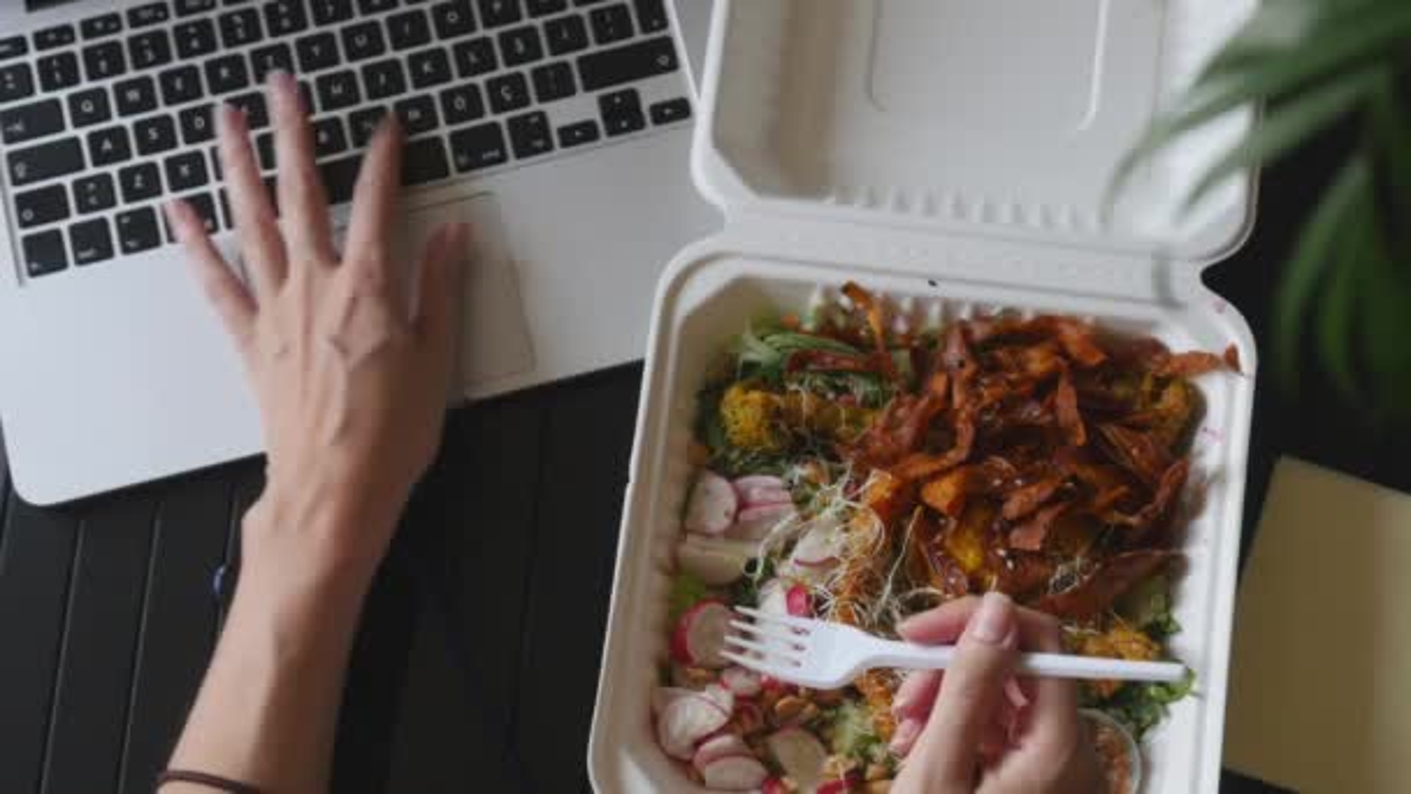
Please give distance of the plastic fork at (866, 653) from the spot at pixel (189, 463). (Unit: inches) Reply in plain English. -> 10.2 inches
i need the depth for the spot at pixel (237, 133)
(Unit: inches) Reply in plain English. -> Roughly 26.0 inches.
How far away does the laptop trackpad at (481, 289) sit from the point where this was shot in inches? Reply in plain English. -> 26.3 inches.
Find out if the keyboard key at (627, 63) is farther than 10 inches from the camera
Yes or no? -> yes
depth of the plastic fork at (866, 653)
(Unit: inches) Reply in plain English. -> That's 23.9 inches.
